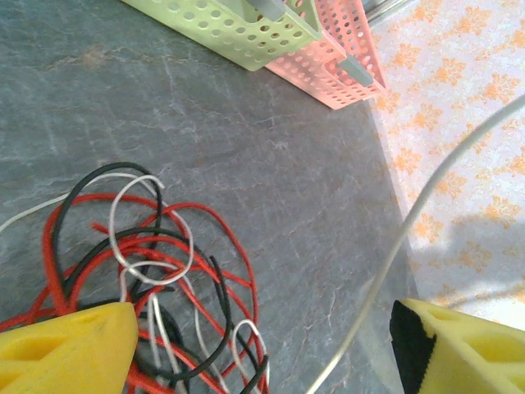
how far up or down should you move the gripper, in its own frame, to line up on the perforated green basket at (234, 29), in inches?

In the gripper's frame, the perforated green basket at (234, 29) sits relative to its pointing line, up or down, at 3.2 in up.

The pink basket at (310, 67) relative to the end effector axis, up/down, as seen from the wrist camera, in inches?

In the gripper's frame, the pink basket at (310, 67) sits relative to its pointing line, up or down, at 1.8 in up.

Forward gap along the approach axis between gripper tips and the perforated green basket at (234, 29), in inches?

The fingertips would draw even with the perforated green basket at (234, 29) after a forward move of 9.5 in.

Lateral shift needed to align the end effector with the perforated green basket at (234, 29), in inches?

The left/right displacement of the perforated green basket at (234, 29) relative to the tool tip is 1.0 in left.

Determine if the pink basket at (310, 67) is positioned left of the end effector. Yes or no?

no

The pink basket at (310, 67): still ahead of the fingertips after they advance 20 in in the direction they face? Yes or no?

no

